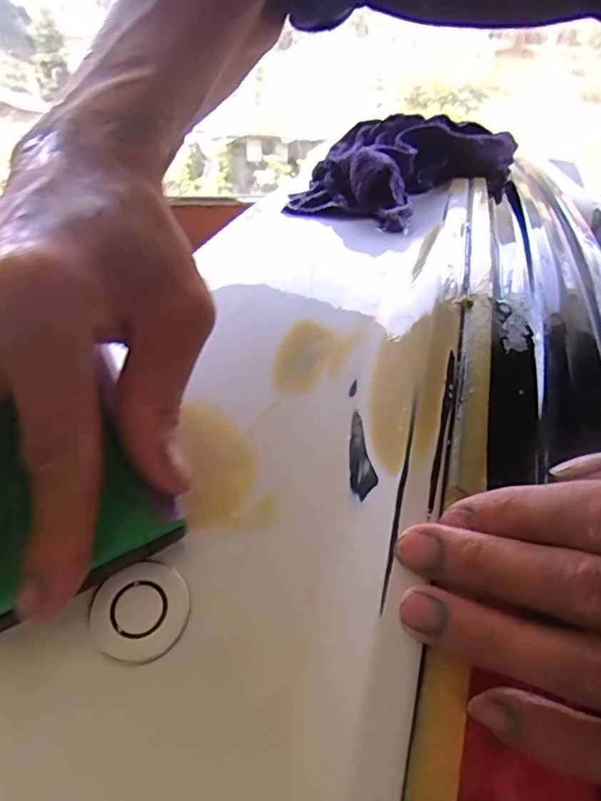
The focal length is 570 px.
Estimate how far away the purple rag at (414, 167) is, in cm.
45.2
